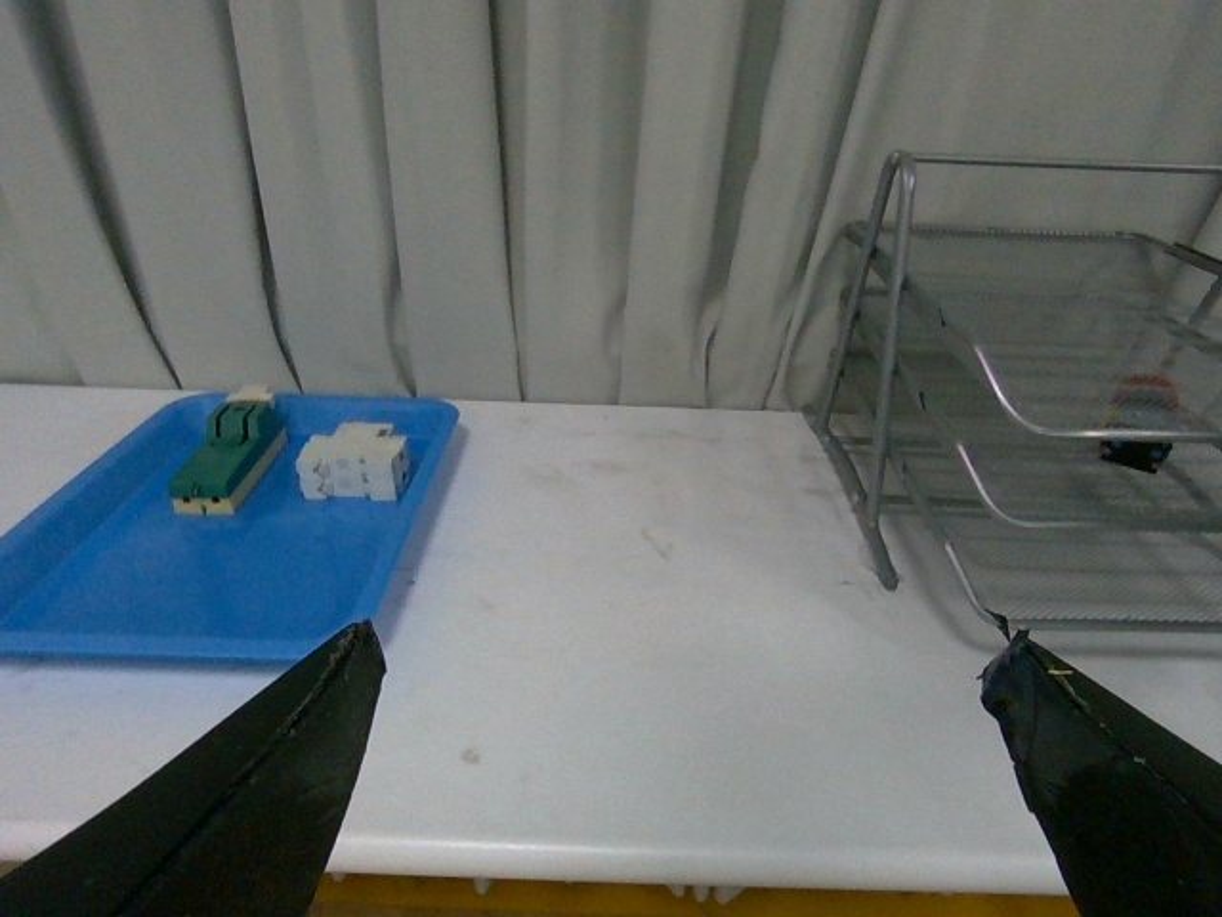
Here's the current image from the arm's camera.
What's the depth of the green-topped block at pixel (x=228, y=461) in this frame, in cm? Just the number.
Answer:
58.5
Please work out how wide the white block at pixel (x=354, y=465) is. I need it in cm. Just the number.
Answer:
8.4
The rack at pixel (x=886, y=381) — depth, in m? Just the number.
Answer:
0.527
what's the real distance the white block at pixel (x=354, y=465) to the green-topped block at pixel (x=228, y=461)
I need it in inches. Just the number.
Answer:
3.9
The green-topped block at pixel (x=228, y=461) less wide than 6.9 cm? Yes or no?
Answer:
yes
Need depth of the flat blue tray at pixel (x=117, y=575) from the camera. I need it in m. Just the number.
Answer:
0.518
